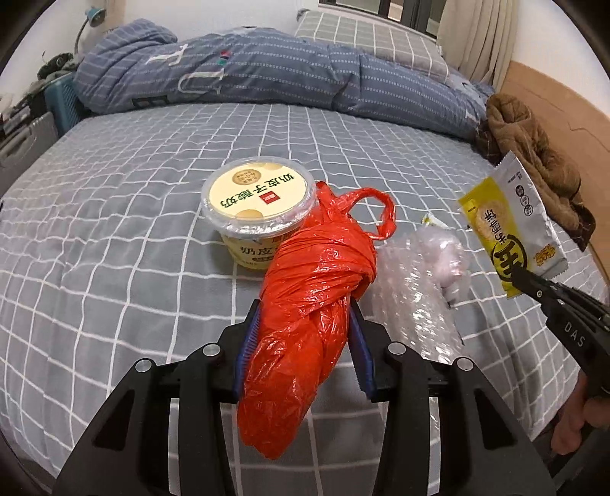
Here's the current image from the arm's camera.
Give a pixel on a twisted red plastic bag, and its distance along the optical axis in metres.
column 308, row 305, 0.095 metres
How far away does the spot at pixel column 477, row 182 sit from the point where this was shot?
0.434 metres.
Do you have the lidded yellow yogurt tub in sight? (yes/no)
Yes.
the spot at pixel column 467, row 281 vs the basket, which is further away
Basket not found.
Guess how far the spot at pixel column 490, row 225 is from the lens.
0.164 metres.
